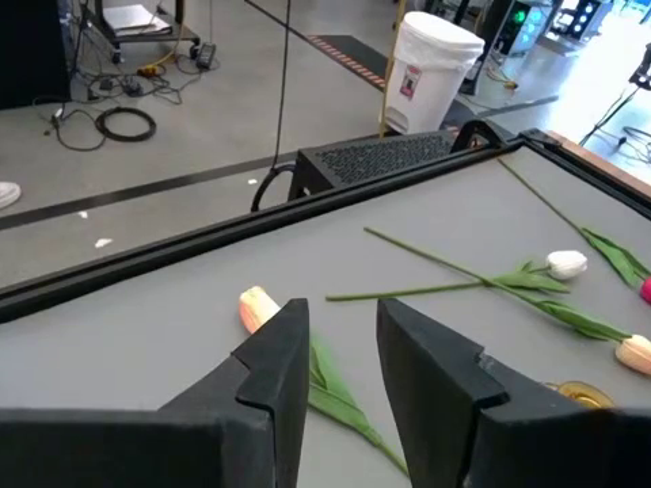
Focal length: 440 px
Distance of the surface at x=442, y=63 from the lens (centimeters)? Around 223.1cm
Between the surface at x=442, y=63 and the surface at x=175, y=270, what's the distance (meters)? Around 2.175m
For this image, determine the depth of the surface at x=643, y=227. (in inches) Around 26.6in
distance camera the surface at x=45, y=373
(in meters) Around 0.295m
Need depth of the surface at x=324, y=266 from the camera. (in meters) Around 0.459m
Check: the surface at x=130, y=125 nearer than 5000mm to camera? Yes
